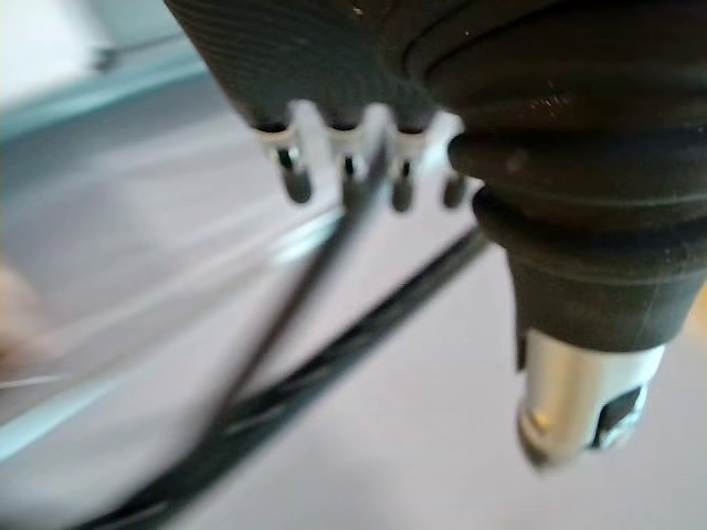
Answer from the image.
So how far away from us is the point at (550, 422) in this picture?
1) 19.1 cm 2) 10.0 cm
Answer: 2
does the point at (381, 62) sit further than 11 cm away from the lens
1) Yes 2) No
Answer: 2
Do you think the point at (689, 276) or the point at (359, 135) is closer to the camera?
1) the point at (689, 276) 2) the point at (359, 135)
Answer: 1
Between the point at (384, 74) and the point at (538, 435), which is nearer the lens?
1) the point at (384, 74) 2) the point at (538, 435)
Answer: 1
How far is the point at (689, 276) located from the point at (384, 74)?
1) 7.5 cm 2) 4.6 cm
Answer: 1
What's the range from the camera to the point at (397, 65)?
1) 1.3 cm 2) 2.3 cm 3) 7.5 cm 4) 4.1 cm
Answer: 3
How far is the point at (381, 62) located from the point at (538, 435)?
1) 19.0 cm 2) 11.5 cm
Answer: 2
